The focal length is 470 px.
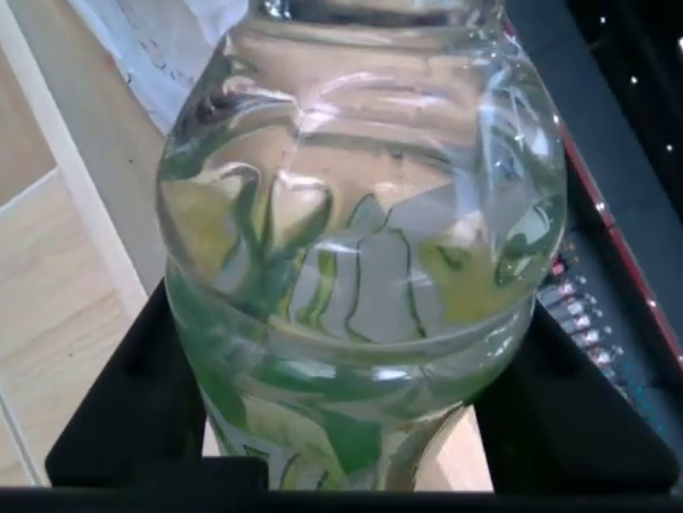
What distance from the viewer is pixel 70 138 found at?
0.293m

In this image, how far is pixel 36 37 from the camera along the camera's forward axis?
0.309 metres

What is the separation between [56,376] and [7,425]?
0.218 feet

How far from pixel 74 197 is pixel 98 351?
0.327ft

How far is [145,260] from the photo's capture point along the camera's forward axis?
0.983 ft

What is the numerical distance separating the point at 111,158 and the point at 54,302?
0.108 meters

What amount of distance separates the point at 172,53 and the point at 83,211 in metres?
0.309

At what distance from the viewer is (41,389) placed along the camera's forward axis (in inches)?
11.99

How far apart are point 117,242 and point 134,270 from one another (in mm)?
21

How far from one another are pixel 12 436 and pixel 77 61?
0.283 m

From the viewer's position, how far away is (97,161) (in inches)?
12.14

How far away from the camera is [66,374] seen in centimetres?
29.7

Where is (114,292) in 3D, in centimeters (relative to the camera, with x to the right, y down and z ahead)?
(-14.1, 2.3, 27.8)

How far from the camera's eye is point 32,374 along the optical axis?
12.02 inches

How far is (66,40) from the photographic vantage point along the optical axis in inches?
13.33

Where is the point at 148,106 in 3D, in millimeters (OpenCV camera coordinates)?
(-161, -125, 375)

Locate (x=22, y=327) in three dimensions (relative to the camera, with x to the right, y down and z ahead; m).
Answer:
(-0.222, 0.049, 0.303)

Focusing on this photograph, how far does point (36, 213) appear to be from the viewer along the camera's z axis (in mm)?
289
